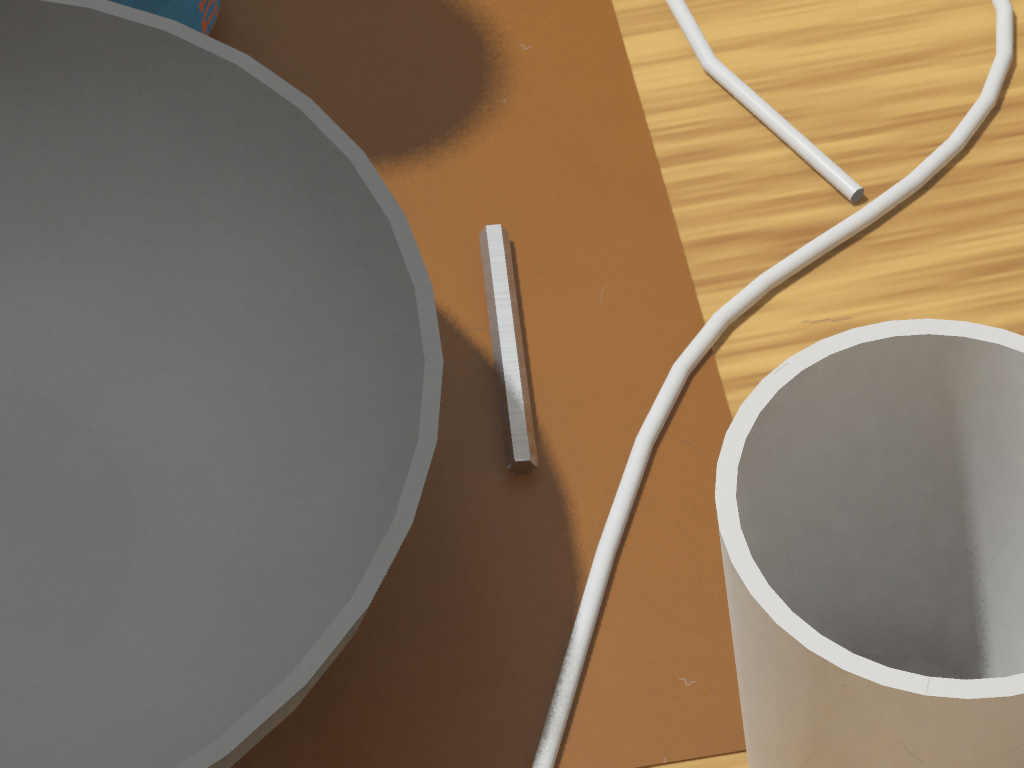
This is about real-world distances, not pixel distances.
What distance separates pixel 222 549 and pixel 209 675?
2.9 centimetres

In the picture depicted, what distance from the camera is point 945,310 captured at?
491 millimetres

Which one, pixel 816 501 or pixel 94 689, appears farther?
pixel 94 689

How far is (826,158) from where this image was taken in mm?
511

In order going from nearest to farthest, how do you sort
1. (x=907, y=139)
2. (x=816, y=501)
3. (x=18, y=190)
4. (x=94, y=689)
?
(x=816, y=501) < (x=94, y=689) < (x=18, y=190) < (x=907, y=139)

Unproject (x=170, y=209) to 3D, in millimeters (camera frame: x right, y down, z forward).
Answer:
(-63, -32, 478)

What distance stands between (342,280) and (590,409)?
55mm

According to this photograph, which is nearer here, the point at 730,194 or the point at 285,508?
the point at 285,508

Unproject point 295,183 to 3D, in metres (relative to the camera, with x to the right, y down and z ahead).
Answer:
(-0.038, -0.036, 0.461)

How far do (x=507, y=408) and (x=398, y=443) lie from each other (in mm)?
50

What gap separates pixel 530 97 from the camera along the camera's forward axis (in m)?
0.525

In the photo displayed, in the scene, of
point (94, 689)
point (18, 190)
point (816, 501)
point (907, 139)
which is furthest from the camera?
point (907, 139)

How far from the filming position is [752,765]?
0.416 m

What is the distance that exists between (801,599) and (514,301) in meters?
0.096

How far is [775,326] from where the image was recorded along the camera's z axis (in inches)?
19.27

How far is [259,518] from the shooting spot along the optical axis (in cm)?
44.9

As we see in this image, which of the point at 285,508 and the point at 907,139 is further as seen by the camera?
the point at 907,139

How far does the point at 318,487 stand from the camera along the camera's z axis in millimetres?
443

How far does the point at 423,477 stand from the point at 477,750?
0.180ft

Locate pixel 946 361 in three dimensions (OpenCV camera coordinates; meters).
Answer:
(0.065, -0.003, 0.391)

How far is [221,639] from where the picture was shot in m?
0.434

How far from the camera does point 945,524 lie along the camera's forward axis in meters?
0.415

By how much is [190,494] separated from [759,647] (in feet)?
0.425
